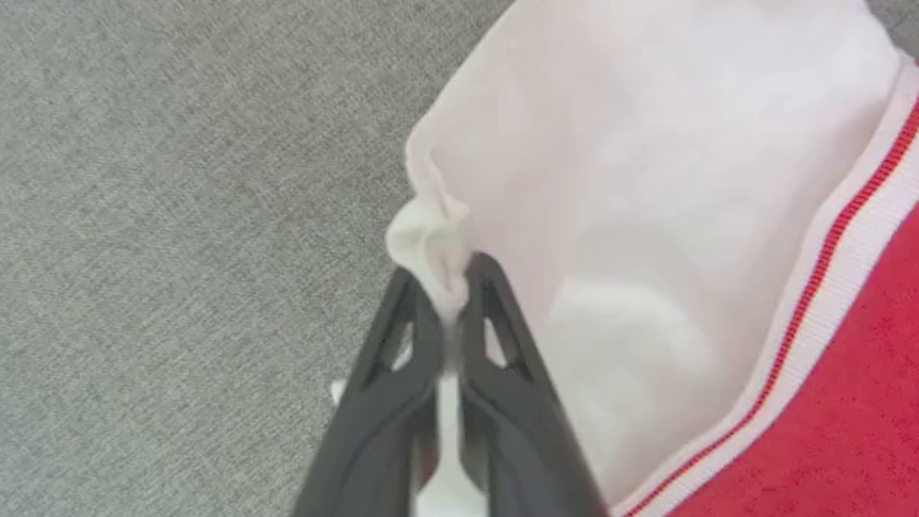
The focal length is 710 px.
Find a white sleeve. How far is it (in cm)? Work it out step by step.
Pixel: (683, 147)
Edge pixels: (517, 2), (779, 296)
Apparent span = √((779 − 517)² + (296 − 2)²) = 394 px
Physical span ≈ 8.5 cm
Depth = focal length × physical span ÷ apparent span = 710 × 8.5 ÷ 394 = 15.3 cm
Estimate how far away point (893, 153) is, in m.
0.15
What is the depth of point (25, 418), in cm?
18.0
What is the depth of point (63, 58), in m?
0.19
